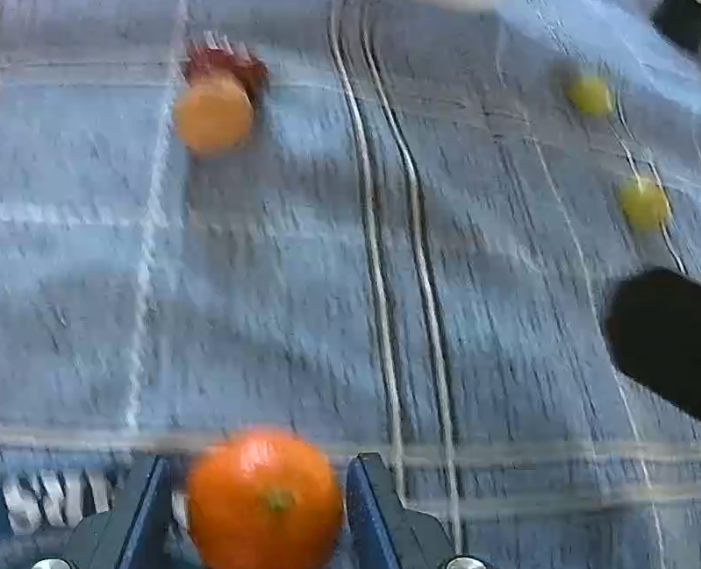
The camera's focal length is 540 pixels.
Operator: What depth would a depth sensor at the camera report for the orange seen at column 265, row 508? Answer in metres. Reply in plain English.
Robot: Relative to the camera, the orange seen at column 265, row 508 sits at a depth of 0.095 m.
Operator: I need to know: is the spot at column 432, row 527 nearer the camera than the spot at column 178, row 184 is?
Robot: Yep.
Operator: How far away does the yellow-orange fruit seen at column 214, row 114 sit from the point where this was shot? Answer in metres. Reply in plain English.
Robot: The estimated depth of the yellow-orange fruit seen at column 214, row 114 from the camera is 0.162 m.
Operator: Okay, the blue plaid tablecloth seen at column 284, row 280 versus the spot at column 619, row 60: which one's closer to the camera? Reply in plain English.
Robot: Comparing how far the blue plaid tablecloth seen at column 284, row 280 and the spot at column 619, row 60 are from the camera, the nearer is the blue plaid tablecloth seen at column 284, row 280.
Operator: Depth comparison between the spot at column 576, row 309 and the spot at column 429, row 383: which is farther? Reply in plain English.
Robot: Of the two, the spot at column 576, row 309 and the spot at column 429, row 383, the farther is the spot at column 576, row 309.
